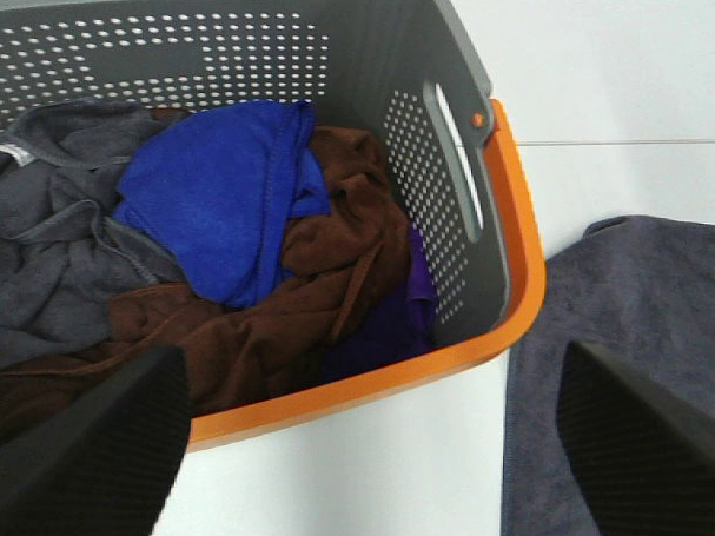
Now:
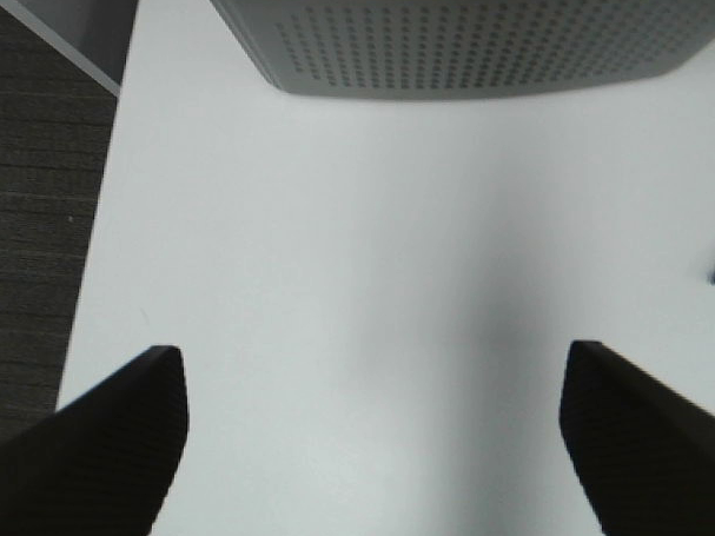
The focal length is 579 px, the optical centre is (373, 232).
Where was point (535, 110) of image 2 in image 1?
[286, 445]
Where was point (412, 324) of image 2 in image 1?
out of view
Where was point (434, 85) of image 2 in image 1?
hidden
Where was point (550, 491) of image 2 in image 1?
out of view
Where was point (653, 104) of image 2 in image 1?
[402, 418]
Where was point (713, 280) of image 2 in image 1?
out of view
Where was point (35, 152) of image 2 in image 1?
out of view
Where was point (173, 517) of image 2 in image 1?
out of view
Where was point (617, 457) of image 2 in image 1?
on the gripper
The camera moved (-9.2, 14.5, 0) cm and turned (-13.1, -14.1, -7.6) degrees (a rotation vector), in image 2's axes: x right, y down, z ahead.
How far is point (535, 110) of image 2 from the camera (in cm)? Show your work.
In image 1: (286, 445)
Lens distortion: small
With the camera's turn undone = (286, 445) rotated by (13.1, 14.1, 7.6) degrees = (413, 299)
Shift in y = 299 − 110 = 189 px
Pixels from centre = 299 − 232 = 67 px
Depth = (focal length × move down − pixels from centre × move ahead) / shift = (579 × 14.5 − 67 × 0) / 189 = (8395.5 − 0) / 189 = 8395.5 / 189 = 44.4 cm
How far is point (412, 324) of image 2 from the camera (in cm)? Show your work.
In image 1: out of view, so can't triangulate
Depth ≈ 42.0 cm
